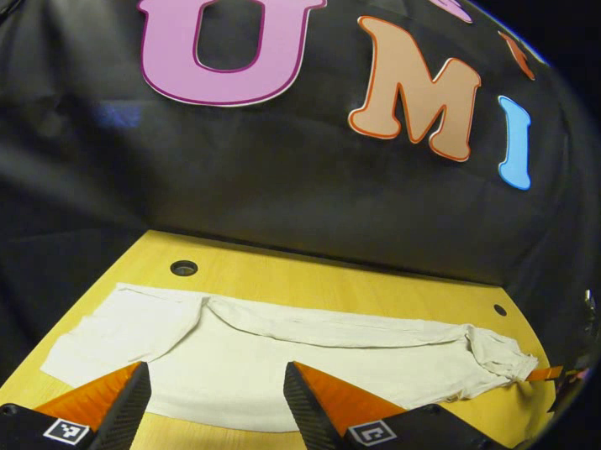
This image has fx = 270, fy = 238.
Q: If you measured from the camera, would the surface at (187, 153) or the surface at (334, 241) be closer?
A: surface at (187, 153)
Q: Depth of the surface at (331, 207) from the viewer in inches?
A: 19.1
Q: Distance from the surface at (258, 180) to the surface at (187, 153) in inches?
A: 5.1
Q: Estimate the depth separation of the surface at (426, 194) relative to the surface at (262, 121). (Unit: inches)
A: 3.6
